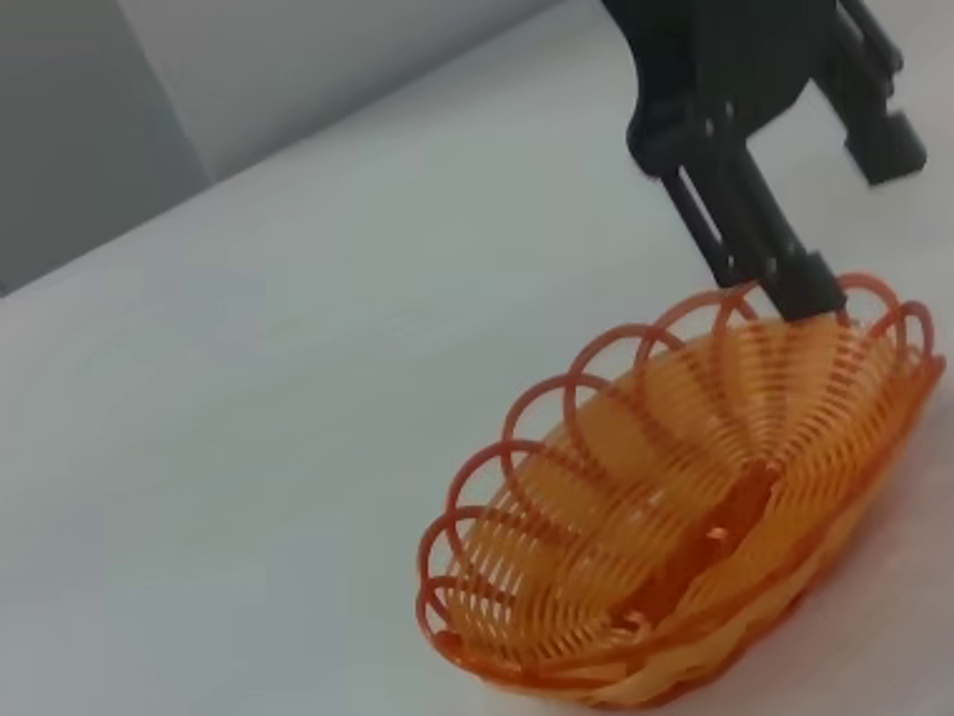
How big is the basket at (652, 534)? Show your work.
Real span ≈ 15.4 cm
Opposite edges: (509, 687), (805, 321)
Span in pixels = √((805 − 509)² + (687 − 321)²) = 471 px
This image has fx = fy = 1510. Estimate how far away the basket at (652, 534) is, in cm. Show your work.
Depth = focal length × real span / span in pixels = 1510 × 15.4 / 471 = 49.4 cm
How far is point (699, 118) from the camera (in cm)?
42.2
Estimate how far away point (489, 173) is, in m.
0.75
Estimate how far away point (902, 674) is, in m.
0.44
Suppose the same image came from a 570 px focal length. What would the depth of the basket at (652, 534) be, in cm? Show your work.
Depth = focal length × real span / span in pixels = 570 × 15.4 / 471 = 18.6 cm
